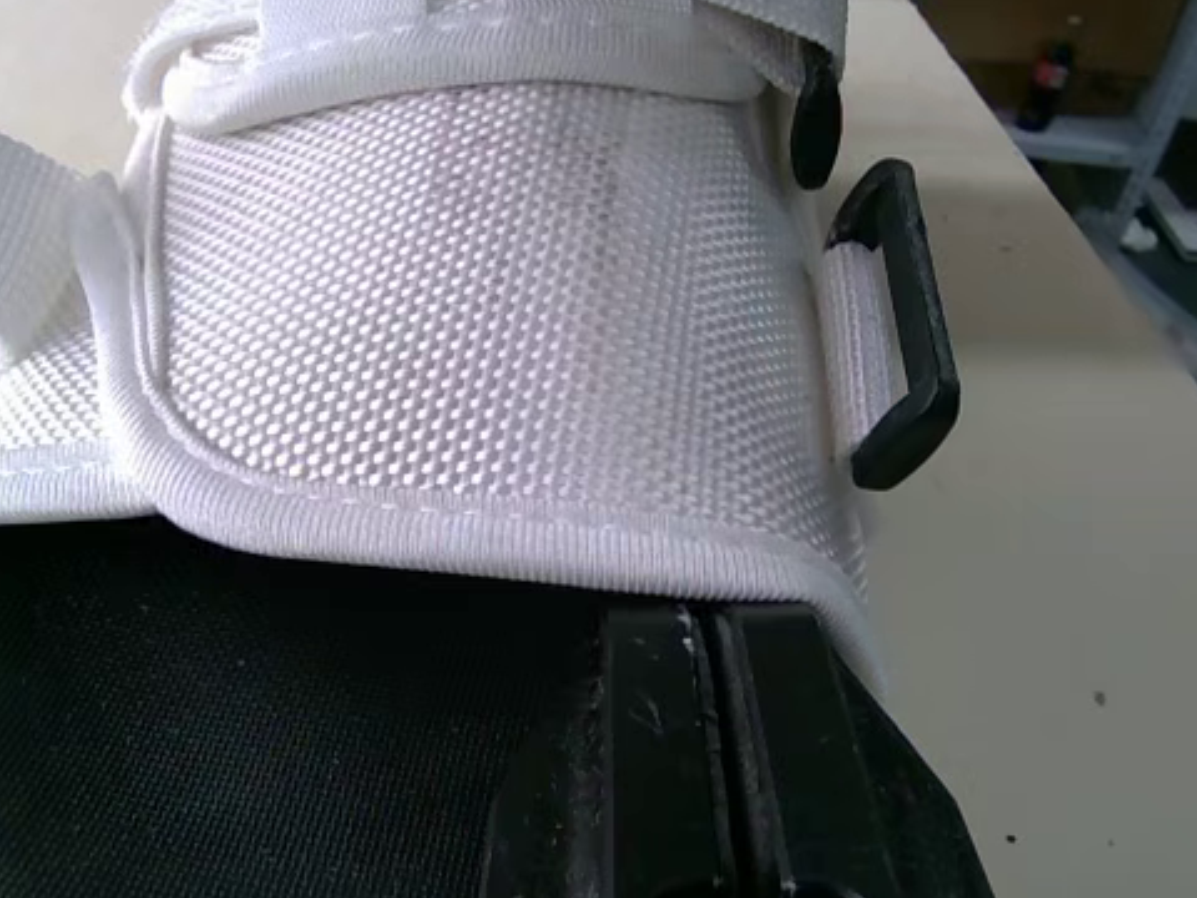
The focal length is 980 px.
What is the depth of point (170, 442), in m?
0.098
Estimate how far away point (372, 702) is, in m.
0.101
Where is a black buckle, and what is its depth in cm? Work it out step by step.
Pixel: (819, 113)
Edge pixels: (808, 188), (827, 50)
Size in the image = sqrt((827 - 808)**2 + (188 - 50)**2) = 139 px
Actual size ~ 1.8 cm
Distance from the camera = focal length * actual size / size in the image = 980 * 1.8 / 139 = 12.7 cm
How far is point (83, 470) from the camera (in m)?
0.101
